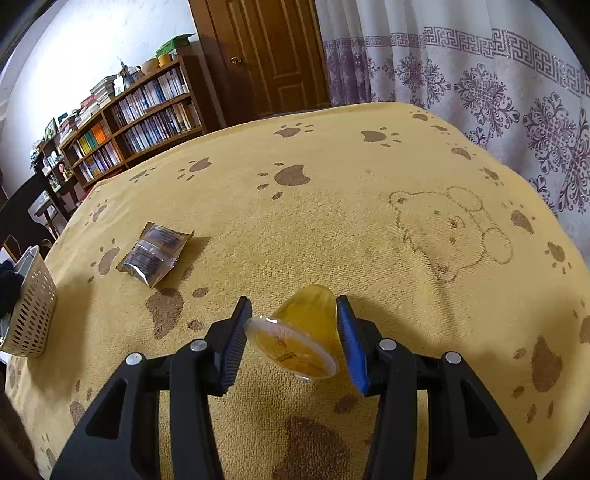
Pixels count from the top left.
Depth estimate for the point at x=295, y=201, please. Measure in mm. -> Depth: 206 mm.
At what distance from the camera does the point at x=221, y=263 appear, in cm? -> About 17.2 cm from the camera.
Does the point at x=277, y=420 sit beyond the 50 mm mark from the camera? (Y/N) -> Y
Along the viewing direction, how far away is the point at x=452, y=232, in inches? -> Somewhere near 5.8 in.
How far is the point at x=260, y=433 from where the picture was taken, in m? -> Looks like 0.087 m.
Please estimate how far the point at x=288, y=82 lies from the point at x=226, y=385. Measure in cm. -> I get 163.9 cm.
